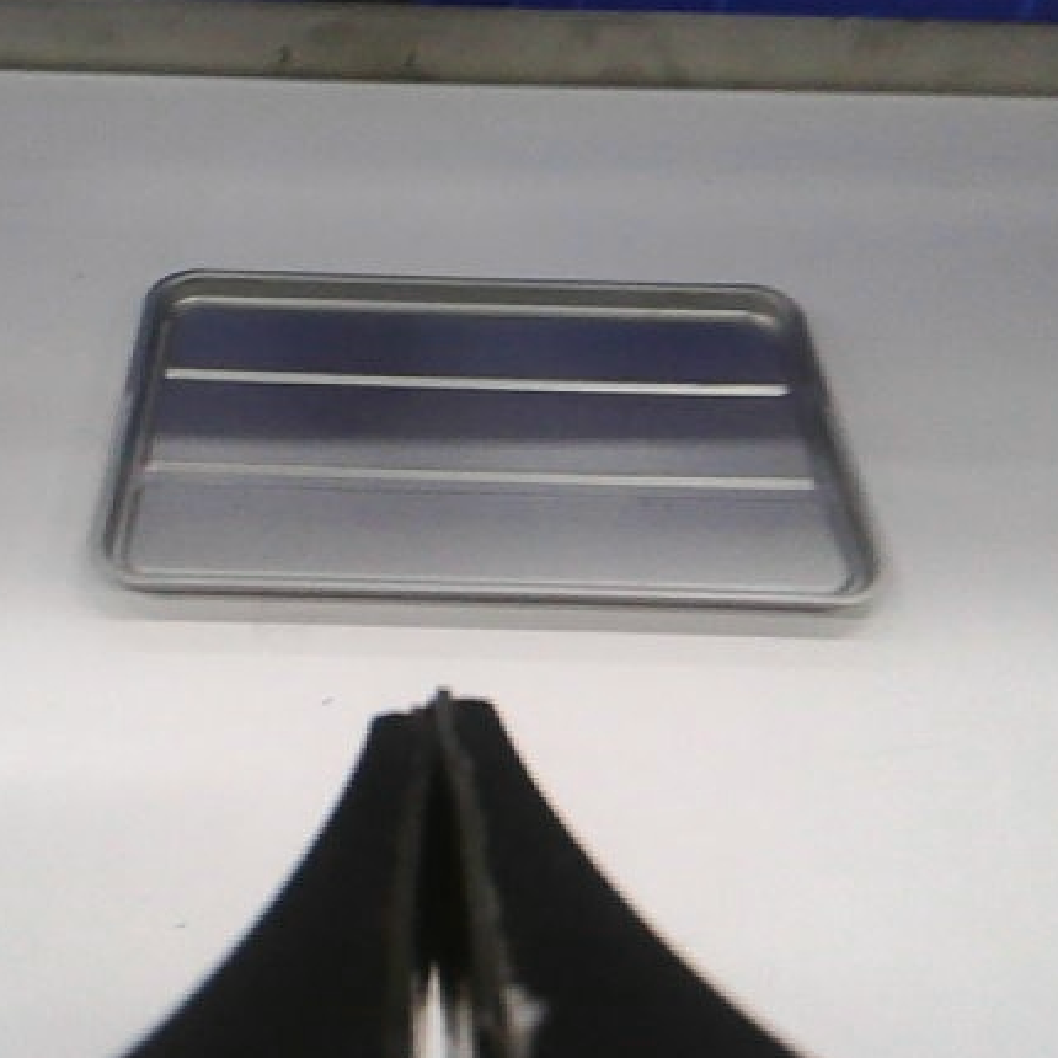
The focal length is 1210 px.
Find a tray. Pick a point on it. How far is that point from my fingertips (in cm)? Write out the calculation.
Where the fingertips would meet: at (444, 799), depth ≈ 11.7 cm
Tray: at (581, 444), depth ≈ 40.2 cm
Ahead = object depth - fingertip depth = 40.2 - 11.7 = 28.5 cm
Right of the fingertips ≈ 5.3 cm
Down from the fingertips ≈ -3.9 cm
Total distance = √(ahead² + right² + down²) = √(28.5² + 5.3² + (-3.9)²) = 29.2 cm
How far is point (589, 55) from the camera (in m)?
0.553
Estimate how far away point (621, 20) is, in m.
0.540
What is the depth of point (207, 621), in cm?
35.1
